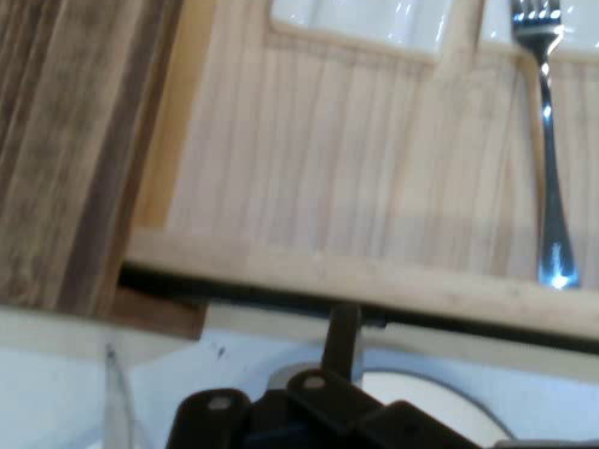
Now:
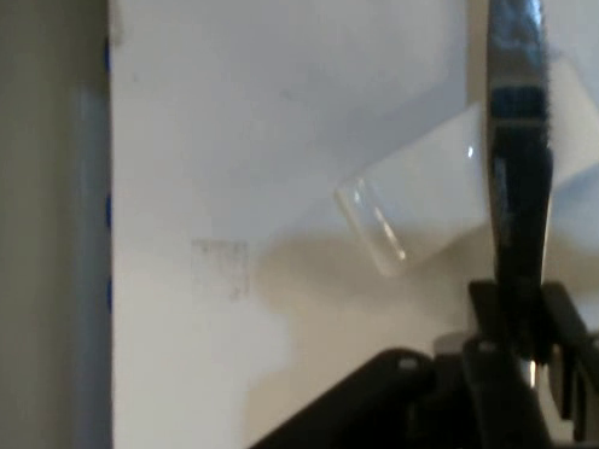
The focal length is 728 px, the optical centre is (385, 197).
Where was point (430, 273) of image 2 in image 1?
out of view
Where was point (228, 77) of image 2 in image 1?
out of view
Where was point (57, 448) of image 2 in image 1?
out of view
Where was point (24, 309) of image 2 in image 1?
out of view
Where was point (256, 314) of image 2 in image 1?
out of view
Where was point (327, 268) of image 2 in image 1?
out of view
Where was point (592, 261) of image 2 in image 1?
out of view
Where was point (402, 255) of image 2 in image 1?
out of view
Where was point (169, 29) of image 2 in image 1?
out of view
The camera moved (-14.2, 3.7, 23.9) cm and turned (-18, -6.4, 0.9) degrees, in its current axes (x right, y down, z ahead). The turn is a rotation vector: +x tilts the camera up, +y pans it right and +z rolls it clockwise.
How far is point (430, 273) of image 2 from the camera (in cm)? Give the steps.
Same point in image 1: out of view, so can't triangulate
Estimated depth ≈ 21.9 cm
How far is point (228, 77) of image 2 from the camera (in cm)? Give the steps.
Same point in image 1: out of view, so can't triangulate
Estimated depth ≈ 23.1 cm
